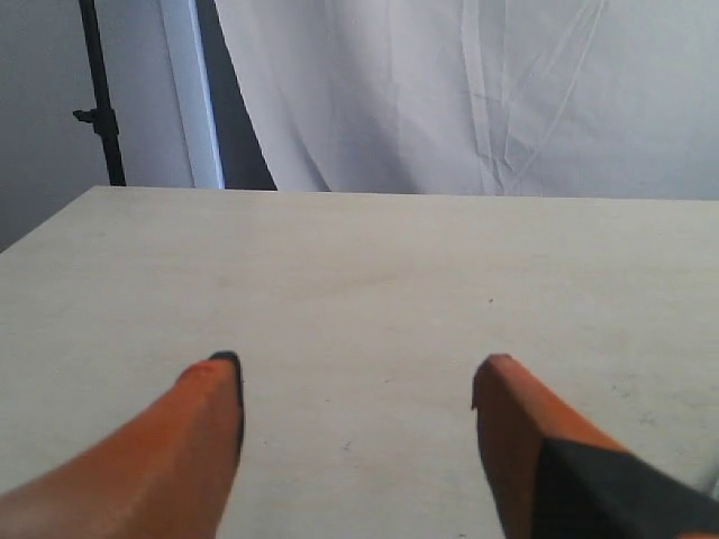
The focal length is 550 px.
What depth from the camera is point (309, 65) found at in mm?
805

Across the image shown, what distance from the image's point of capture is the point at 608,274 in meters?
0.538

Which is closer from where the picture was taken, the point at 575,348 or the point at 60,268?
the point at 575,348

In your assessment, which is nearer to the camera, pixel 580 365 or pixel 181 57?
pixel 580 365

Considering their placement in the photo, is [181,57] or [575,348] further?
[181,57]

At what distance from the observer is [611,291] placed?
0.512 m

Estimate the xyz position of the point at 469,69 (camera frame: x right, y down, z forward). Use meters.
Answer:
(0.156, -0.246, 0.778)

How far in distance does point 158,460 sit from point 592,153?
84.8 centimetres

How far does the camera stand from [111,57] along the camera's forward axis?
3.170 ft

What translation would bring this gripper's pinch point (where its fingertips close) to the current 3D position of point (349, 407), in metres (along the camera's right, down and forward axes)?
(-0.007, 0.080, 0.262)

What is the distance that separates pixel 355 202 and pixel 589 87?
373mm

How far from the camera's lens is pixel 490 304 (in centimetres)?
49.1

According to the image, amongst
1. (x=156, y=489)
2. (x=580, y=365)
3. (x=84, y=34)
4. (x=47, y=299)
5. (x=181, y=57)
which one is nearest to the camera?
(x=156, y=489)

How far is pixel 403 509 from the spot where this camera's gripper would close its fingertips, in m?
0.228

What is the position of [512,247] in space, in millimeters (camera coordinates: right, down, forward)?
(165, 3, 588)

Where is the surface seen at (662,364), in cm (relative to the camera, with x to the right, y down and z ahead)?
(23.0, 9.1, 42.1)

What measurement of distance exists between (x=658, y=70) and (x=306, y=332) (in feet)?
2.029

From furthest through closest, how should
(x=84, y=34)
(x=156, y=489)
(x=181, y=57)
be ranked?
(x=181, y=57) → (x=84, y=34) → (x=156, y=489)

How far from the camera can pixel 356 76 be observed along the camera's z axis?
79.6 centimetres

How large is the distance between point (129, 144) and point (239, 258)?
2.012 feet

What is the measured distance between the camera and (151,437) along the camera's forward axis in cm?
8.1

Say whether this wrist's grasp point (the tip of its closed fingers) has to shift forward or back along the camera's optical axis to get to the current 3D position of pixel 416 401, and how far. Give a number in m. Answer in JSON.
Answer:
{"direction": "forward", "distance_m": 0.266}

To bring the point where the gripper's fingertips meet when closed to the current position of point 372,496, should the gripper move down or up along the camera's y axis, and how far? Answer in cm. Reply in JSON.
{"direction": "down", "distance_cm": 11.4}

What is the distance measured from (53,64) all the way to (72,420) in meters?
0.711

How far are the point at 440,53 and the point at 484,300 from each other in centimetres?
41.5

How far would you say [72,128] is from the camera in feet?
3.053

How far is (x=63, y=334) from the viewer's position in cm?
46.0
